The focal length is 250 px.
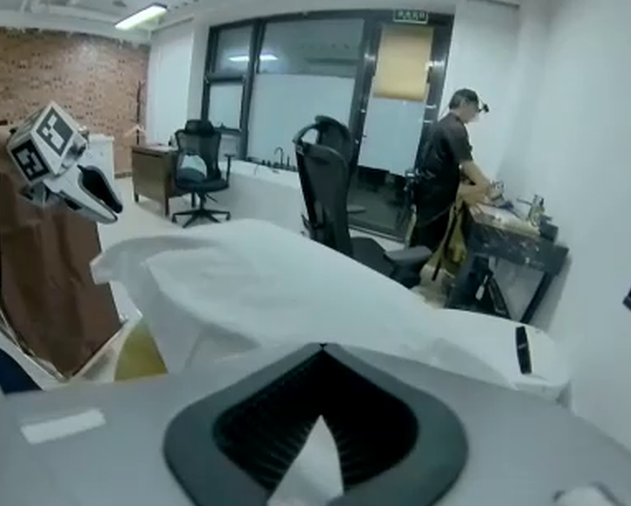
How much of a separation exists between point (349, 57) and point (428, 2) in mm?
1071

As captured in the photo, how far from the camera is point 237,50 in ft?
9.493

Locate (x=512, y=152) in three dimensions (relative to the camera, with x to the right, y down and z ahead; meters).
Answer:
(1.606, -0.774, 1.586)

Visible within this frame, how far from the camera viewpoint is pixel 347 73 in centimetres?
244.4

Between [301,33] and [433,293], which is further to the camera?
[301,33]

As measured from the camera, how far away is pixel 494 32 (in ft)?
4.674

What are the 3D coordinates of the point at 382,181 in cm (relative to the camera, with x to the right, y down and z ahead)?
(80.6, -85.7, 284.5)

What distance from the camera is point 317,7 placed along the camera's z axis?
212.7cm

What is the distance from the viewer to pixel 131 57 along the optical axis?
9.556ft

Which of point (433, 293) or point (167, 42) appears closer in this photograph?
point (433, 293)

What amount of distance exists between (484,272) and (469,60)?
6.379 feet

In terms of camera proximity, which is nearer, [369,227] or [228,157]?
[228,157]

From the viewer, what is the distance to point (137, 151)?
100.58 inches

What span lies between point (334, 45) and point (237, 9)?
63.22 inches

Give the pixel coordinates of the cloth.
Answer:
(275, 288)

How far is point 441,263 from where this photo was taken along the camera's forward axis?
6.682 ft

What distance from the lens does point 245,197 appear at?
8.931 feet

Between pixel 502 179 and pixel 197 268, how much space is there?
2.306 metres
